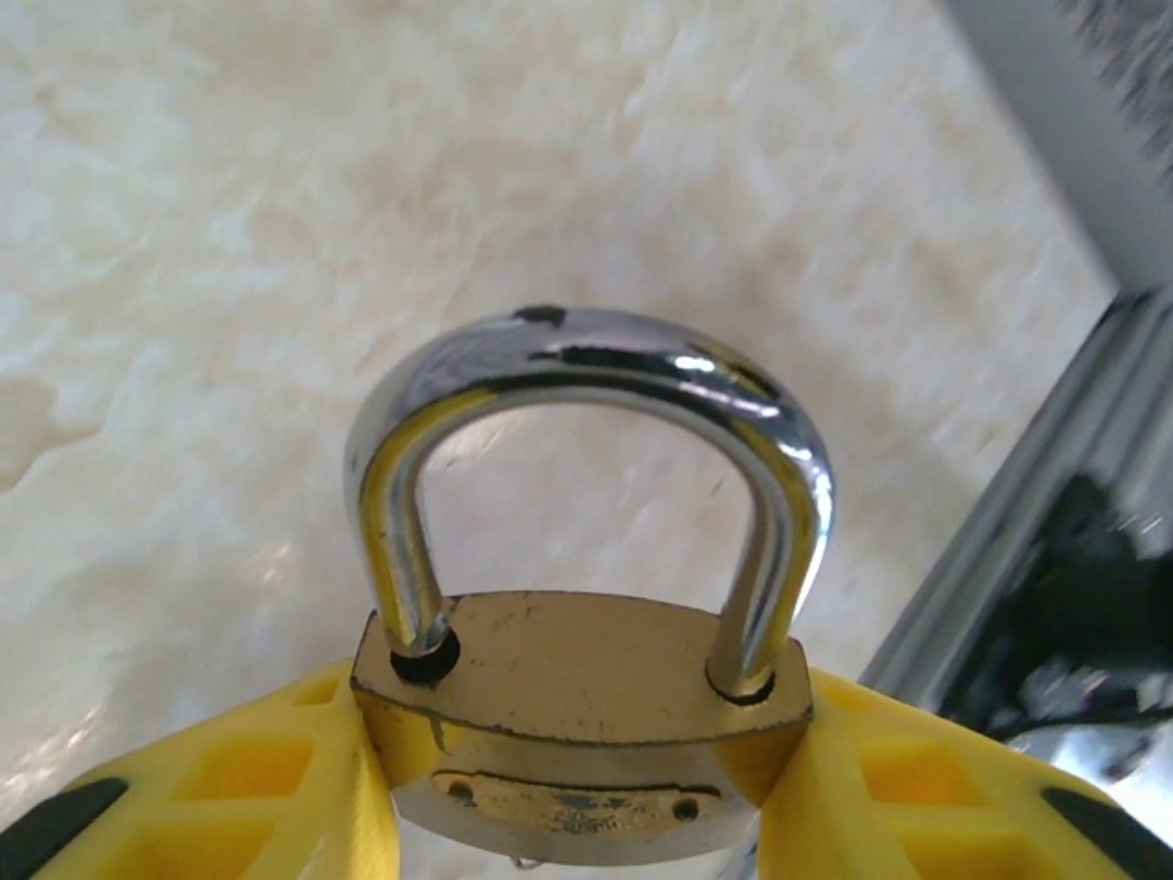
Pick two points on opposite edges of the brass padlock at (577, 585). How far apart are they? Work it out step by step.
Physical span: about 4.4 cm
Edges: (369, 571), (800, 602)
Apparent span = sqrt((800 - 369)^2 + (602 - 571)^2) = 432 px
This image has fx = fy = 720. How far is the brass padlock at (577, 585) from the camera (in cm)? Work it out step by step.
Distance from the camera = focal length * physical span / apparent span = 720 * 4.4 / 432 = 7.3 cm
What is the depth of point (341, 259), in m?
0.262
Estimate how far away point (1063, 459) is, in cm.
44.5
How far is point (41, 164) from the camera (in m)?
0.224
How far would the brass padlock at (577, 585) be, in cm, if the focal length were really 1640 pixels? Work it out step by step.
Distance from the camera = focal length * physical span / apparent span = 1640 * 4.4 / 432 = 16.7 cm
